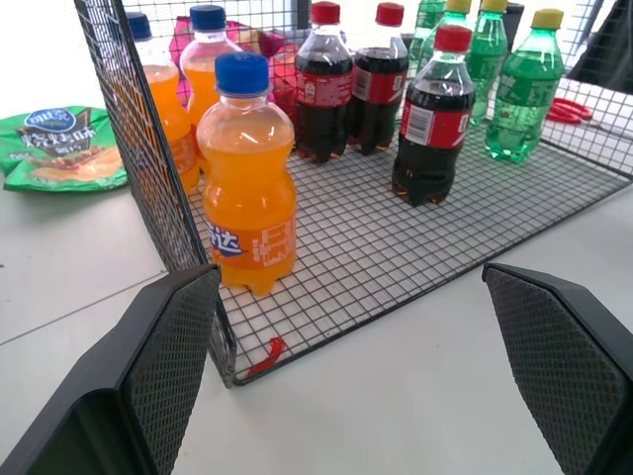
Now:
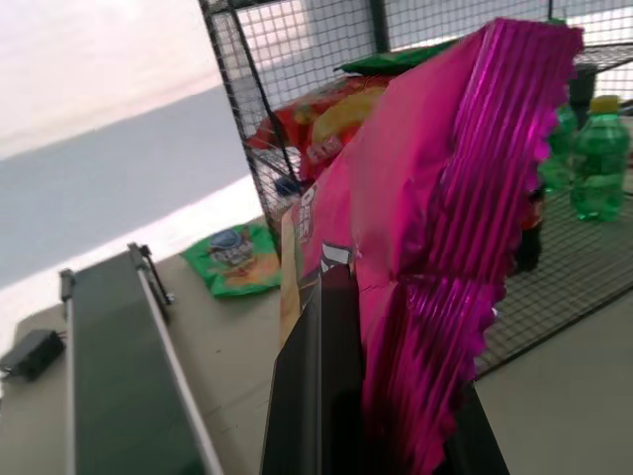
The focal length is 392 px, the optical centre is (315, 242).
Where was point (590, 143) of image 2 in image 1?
[522, 65]
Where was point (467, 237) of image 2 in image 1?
moved
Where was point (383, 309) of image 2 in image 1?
moved
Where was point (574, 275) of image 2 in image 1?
[482, 213]
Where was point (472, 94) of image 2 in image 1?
moved
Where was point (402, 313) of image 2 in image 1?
moved
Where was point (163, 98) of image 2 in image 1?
out of view
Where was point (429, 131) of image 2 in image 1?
moved
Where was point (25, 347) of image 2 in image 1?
out of view
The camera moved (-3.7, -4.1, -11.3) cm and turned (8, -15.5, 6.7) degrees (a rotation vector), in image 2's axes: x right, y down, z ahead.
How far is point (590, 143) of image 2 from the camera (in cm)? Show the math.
In image 1: (522, 65)
Lens distortion: small
Without the rotation = (522, 65) rotated by (-8, 15.5, -6.7) degrees = (640, 68)
Shift in y = 68 - 143 = -75 px
Pixels from centre = 68 - 242 = -174 px
Depth = (focal length * move down - pixels from centre * move ahead) / shift = (392 * (-4.1) - (-174) * (-11.3)) / (-75) = (-1607.2 - 1966.2) / (-75) = -3573.4 / (-75) = 47.6 cm
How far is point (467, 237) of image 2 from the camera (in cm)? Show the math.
In image 1: it moved, so can't triangulate
Depth ≈ 5.7 cm
